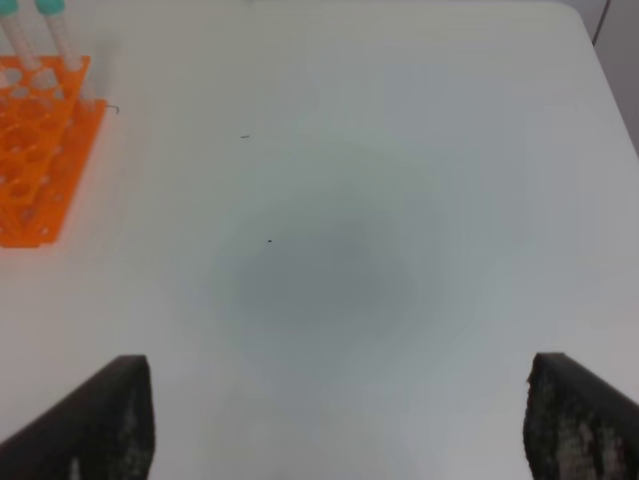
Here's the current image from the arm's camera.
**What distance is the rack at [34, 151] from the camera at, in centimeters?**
roughly 45.7 cm

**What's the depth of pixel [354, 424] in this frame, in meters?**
roughly 0.380 m

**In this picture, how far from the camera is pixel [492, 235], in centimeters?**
roughly 47.7 cm

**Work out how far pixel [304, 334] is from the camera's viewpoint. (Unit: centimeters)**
roughly 41.9 cm

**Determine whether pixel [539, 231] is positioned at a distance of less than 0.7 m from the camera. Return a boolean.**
true

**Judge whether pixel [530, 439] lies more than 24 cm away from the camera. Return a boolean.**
false

